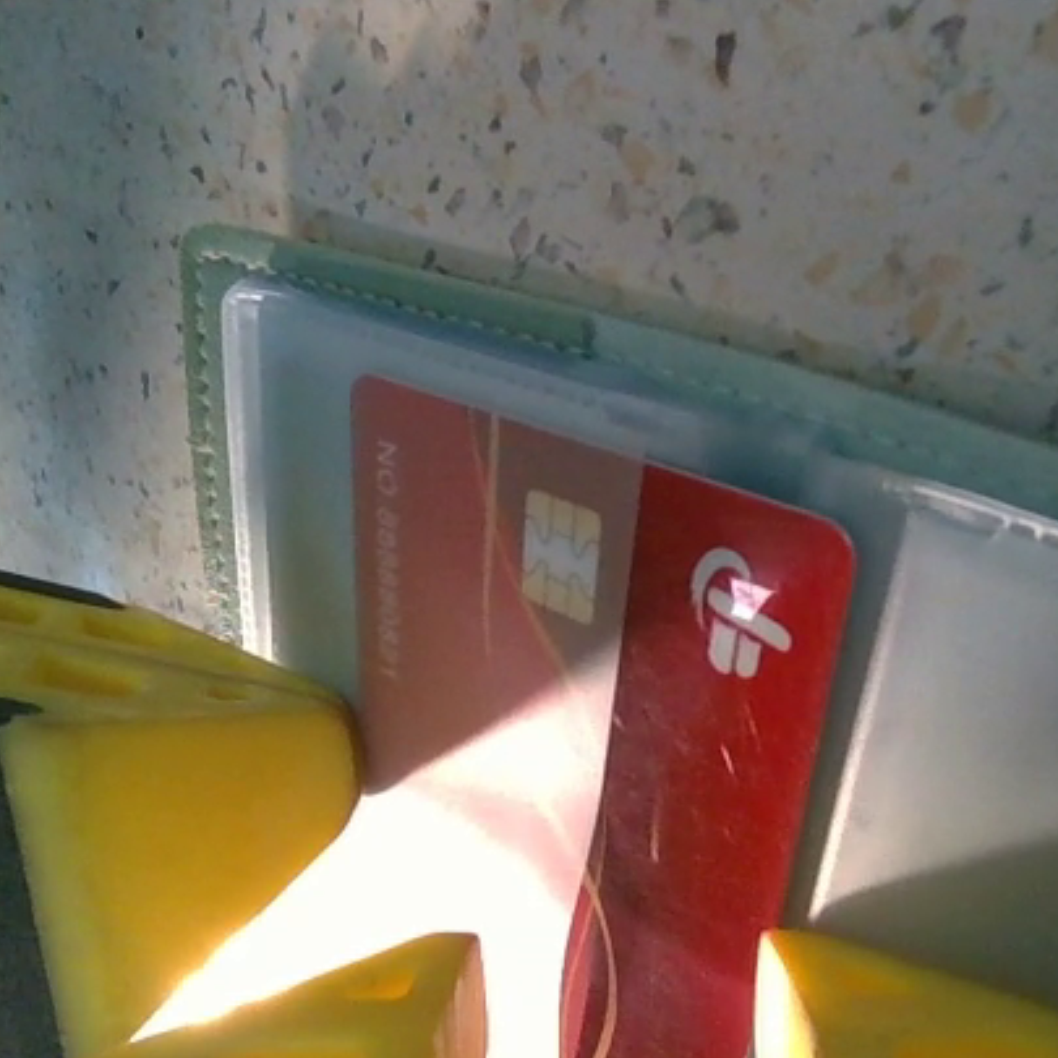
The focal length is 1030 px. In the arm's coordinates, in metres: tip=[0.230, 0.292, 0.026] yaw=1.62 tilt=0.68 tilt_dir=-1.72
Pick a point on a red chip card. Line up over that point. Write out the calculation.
Red chip card: at (602, 649)
Going straight down, the gripper lands at: (679, 932)
Error right in the image ≈ -0.008 m
Error up in the image ≈ 0.028 m
Image right, in the arm's axes = (cos(yaw), sin(yaw)) = (cos(1.62), sin(1.62)) = (-0.049, 0.999)
Image up, in the arm's axes = (-sin(yaw), cos(yaw)) = (-0.999, -0.049)
Move = error right * image right + error up * image up = -0.008 * (-0.049, 0.999) + 0.028 * (-0.999, -0.049) = (-0.028, -0.009) m
Target = tip + move = (0.230, 0.292) + (-0.028, -0.009) = (0.202, 0.283) m
Distance to move = sqrt((-0.028)^2 + (-0.009)^2) = 0.029 m
Lined up before the move (within 0.02 m)? 0.029 >= 0.02, so no
